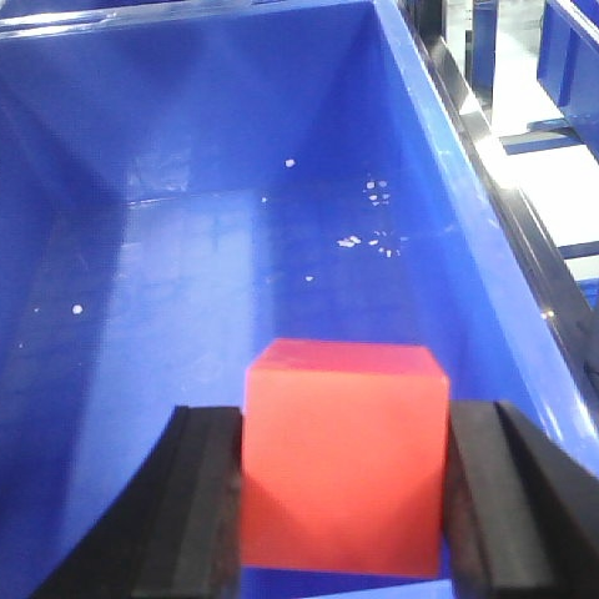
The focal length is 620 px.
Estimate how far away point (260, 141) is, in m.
0.571
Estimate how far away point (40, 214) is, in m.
0.559
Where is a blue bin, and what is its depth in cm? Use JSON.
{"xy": [179, 192], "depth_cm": 59.6}
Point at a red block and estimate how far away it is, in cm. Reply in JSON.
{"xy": [345, 452], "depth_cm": 10.2}
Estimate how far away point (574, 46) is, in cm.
91.5
